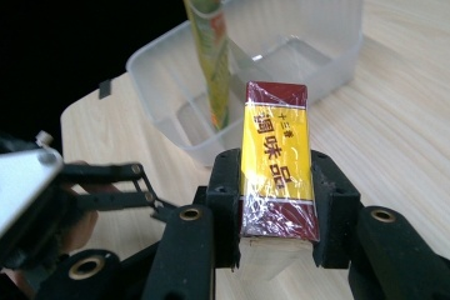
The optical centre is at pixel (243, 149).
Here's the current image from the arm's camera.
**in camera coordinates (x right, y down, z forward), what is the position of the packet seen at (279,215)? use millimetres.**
(10, 19, 77)

